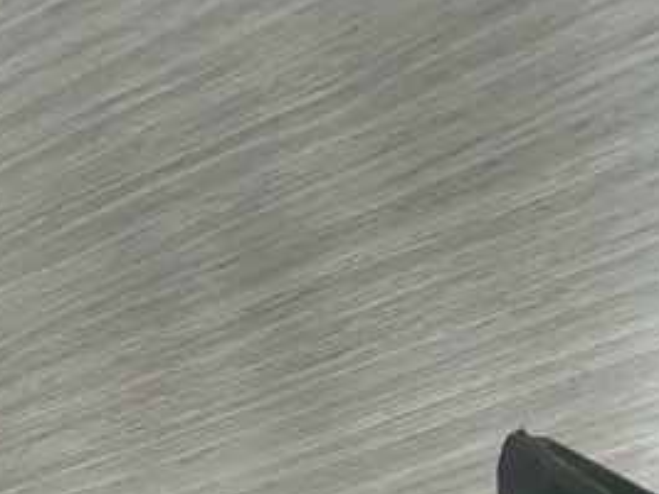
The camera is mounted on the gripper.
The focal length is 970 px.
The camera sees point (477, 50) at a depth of 0.285 meters.
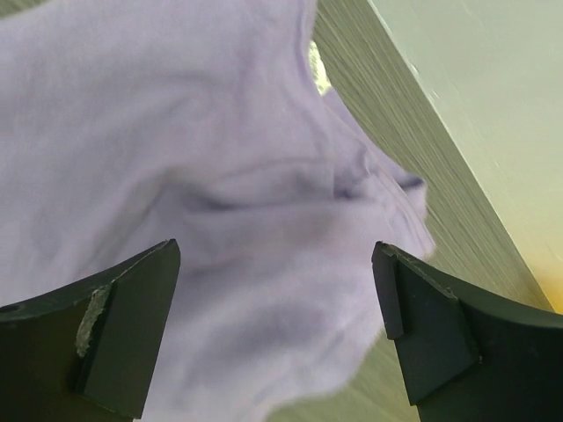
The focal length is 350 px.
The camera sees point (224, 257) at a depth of 0.185 meters.
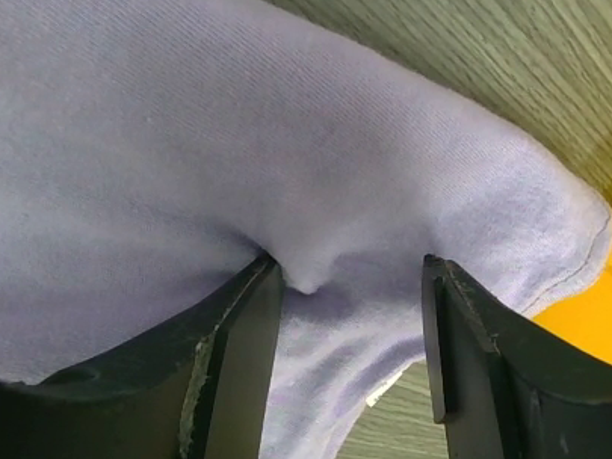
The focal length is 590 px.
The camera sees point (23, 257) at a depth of 0.126 meters.
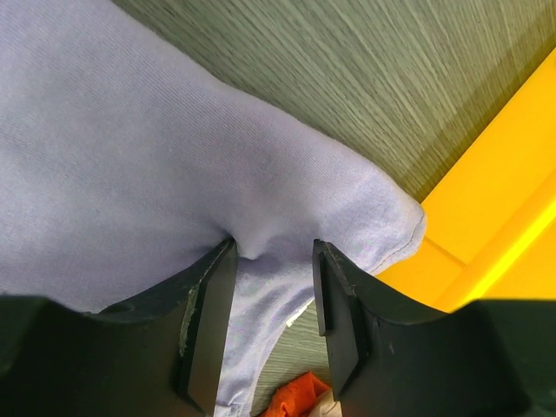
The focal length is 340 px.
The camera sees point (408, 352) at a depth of 0.052 meters.
